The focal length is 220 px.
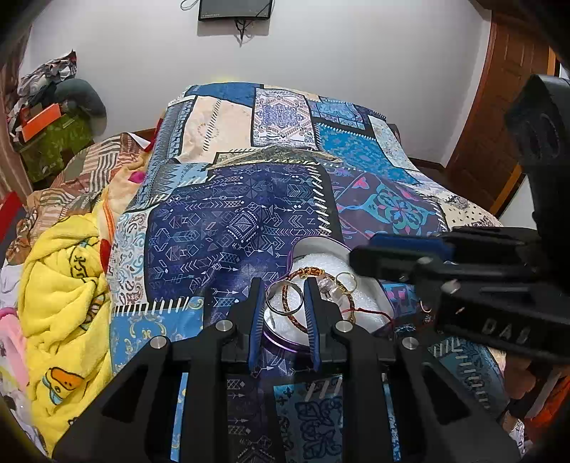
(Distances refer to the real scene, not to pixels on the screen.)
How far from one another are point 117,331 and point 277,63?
4.676ft

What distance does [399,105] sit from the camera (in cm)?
133.3

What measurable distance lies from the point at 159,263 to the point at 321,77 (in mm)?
1439

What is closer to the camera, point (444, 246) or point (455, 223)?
point (444, 246)

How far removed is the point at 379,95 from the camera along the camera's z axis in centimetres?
126.6

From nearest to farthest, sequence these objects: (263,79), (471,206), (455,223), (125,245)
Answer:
1. (125,245)
2. (455,223)
3. (471,206)
4. (263,79)

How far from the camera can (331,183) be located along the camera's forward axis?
270 mm

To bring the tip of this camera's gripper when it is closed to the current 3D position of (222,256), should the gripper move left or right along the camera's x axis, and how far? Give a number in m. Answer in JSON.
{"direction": "left", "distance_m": 0.054}

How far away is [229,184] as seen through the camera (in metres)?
0.240

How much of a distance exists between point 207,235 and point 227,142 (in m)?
0.339

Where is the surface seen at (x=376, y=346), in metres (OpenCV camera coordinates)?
(0.033, 0.043, 0.067)

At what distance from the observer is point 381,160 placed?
564mm

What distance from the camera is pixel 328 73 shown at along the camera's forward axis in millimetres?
1127

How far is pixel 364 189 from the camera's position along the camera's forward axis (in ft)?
0.901

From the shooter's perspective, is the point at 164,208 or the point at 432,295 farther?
the point at 164,208

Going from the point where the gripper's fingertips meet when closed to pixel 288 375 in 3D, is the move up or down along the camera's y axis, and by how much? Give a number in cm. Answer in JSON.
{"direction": "down", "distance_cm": 6.9}

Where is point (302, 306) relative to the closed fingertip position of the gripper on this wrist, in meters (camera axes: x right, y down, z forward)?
(0.012, 0.021, 0.021)

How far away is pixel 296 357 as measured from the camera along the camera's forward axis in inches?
5.47

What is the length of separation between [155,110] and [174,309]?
56.94 inches

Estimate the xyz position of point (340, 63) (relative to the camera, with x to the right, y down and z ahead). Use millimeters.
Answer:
(348, -1067, 1079)

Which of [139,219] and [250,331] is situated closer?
[250,331]

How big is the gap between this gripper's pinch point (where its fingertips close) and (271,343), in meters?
0.052

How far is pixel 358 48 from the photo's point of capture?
0.996m

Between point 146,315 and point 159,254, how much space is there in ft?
0.212

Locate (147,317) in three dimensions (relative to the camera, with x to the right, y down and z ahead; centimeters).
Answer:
(-13.8, 8.7, 17.3)

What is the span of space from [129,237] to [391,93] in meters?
1.743

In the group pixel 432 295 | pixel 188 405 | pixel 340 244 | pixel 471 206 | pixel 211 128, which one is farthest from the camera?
pixel 211 128
